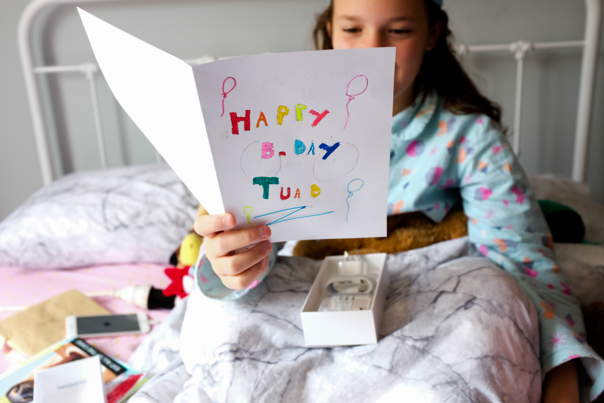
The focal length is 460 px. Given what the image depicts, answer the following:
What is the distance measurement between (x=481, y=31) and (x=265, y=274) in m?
1.19

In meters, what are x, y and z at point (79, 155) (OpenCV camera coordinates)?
(-0.86, -0.18, 1.77)

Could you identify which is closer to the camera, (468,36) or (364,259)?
(364,259)

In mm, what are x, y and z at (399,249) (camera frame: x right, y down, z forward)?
(189, 93, 890)

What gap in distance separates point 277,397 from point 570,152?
1445 mm

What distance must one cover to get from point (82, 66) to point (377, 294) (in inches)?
56.5

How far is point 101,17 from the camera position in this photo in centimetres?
162

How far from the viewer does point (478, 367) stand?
0.54 meters

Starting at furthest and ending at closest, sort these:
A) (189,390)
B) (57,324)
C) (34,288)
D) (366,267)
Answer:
1. (34,288)
2. (57,324)
3. (366,267)
4. (189,390)

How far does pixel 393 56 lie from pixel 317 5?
3.87ft

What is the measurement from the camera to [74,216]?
126 centimetres

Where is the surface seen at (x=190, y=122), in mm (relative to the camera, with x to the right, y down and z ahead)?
(-121, -86, 497)

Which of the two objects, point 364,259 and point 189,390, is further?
point 364,259

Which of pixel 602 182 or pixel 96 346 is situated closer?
pixel 96 346

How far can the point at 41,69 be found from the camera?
5.23ft

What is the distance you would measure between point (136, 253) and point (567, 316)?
3.35 ft

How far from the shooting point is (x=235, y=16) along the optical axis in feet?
5.17

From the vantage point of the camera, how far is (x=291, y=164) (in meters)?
0.53

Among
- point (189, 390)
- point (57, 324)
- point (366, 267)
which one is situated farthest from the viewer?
point (57, 324)

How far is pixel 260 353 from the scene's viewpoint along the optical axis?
2.05 ft

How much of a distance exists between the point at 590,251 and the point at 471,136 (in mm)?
401

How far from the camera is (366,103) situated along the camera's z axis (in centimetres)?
51

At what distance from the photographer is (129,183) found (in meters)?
1.36
